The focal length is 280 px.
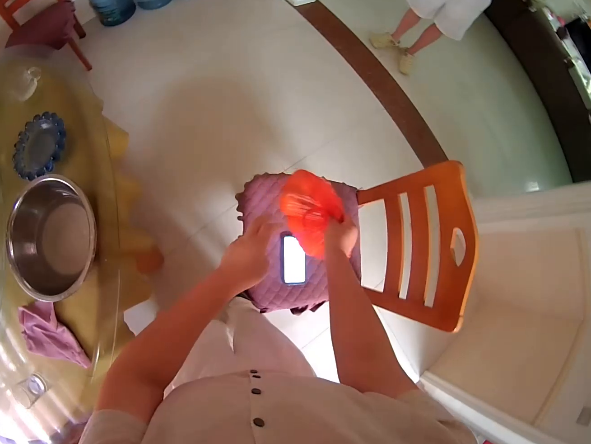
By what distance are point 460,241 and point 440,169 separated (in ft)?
0.628

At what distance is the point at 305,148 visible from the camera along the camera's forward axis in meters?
1.286

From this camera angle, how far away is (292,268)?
894 mm

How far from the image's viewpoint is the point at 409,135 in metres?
1.571

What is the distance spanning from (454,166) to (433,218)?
15.8cm

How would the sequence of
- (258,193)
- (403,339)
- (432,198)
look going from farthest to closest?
(403,339) > (258,193) > (432,198)

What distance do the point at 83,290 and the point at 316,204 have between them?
581 mm

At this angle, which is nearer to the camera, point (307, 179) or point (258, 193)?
point (307, 179)

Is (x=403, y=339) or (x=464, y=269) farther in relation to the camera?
(x=403, y=339)

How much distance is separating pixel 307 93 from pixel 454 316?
3.869ft

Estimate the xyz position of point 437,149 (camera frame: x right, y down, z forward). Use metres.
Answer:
(0.925, -0.481, 1.599)

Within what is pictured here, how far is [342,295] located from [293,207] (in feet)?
0.833

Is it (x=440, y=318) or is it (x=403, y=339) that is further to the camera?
(x=403, y=339)

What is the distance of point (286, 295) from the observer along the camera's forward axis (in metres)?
0.896

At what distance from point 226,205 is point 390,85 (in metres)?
1.258

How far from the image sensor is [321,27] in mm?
1465

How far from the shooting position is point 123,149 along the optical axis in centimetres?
72.7

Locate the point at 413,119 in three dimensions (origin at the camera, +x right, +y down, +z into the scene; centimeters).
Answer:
(75.1, -65.0, 156.2)

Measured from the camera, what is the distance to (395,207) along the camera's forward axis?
2.734 ft

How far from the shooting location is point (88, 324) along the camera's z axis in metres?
0.473

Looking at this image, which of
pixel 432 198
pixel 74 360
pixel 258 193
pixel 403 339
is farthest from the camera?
pixel 403 339

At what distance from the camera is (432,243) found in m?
0.690

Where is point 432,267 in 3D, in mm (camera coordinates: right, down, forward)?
(373, 117, 683)
